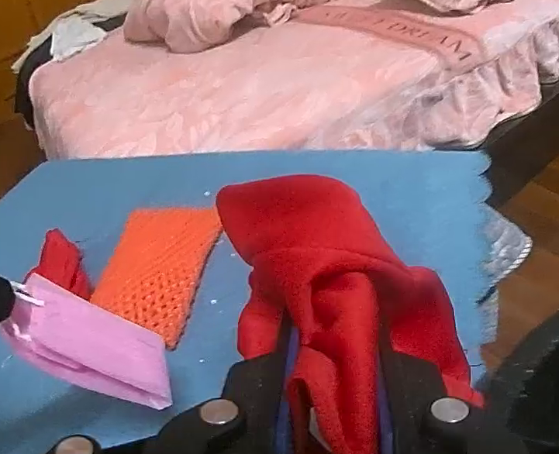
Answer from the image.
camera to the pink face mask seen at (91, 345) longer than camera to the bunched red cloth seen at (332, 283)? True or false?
True.

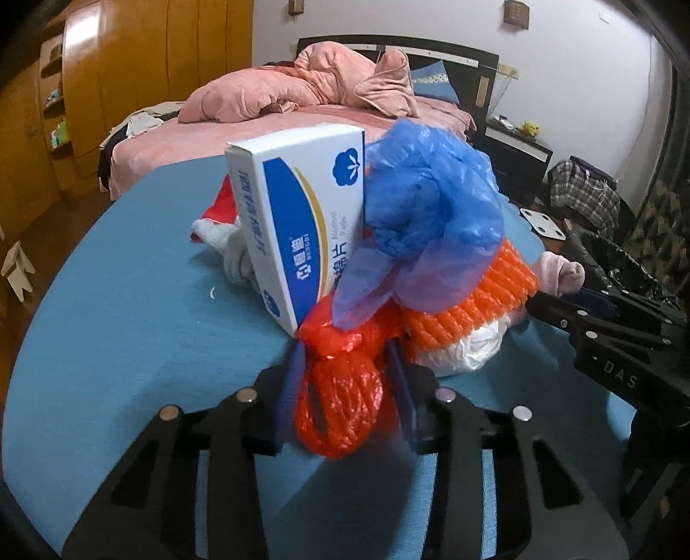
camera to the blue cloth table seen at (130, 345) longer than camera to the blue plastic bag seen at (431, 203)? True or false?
True.

